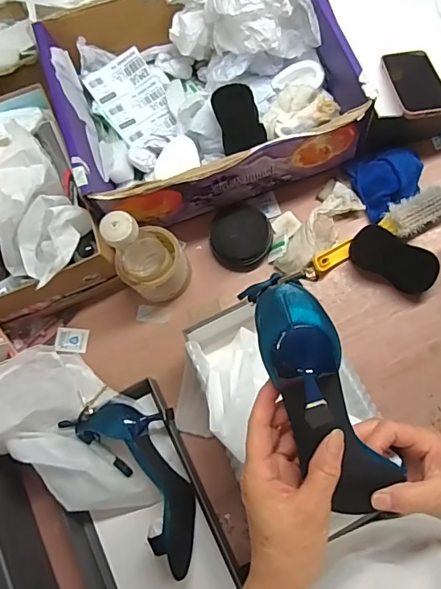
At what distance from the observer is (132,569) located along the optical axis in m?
0.620

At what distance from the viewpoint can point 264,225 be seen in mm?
684

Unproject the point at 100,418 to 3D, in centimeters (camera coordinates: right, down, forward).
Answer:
(-14.9, 16.0, 63.6)

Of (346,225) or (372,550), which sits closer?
(372,550)

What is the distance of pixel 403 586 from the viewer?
0.333 metres

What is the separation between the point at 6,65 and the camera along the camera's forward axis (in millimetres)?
749

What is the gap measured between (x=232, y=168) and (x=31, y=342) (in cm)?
38.5

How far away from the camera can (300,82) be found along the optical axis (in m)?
0.703

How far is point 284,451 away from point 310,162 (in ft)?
1.494

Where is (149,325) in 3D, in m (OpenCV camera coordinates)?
(-0.097, 0.044, 0.707)

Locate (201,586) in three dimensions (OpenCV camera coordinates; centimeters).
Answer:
(-1.8, 36.8, 60.2)

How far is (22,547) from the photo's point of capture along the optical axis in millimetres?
604

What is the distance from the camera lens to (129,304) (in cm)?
71.5

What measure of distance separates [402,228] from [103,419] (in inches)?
19.33

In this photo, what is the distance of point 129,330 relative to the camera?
711 millimetres

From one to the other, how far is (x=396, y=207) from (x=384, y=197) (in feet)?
0.079

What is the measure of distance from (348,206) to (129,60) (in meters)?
0.413

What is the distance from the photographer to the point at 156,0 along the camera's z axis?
0.713m

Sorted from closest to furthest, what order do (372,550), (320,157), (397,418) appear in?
(372,550), (397,418), (320,157)

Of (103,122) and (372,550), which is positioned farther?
(103,122)

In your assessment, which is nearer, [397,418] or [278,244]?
[397,418]

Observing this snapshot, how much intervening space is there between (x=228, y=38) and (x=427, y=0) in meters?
0.330

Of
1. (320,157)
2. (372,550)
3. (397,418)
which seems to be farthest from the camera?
(320,157)
